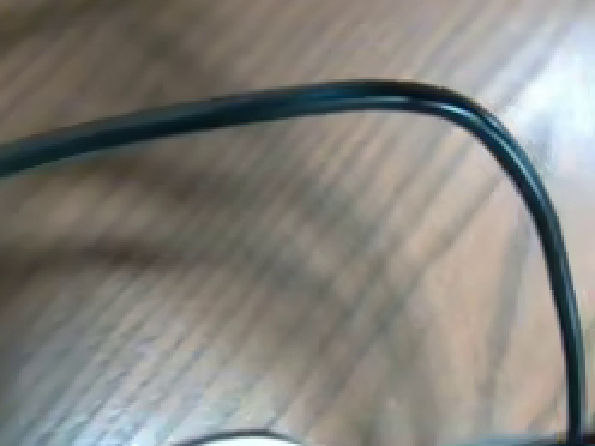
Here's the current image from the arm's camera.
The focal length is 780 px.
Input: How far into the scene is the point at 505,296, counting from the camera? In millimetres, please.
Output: I'd estimate 220 millimetres.
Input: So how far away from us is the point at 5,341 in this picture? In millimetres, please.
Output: Close to 133 millimetres.
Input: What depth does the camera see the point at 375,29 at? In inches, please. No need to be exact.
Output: Its depth is about 8 inches.
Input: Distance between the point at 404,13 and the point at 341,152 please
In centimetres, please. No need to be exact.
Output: Around 4 centimetres.
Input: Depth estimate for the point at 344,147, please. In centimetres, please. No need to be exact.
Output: The point at 344,147 sits about 19 centimetres away.
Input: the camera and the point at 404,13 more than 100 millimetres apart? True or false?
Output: true
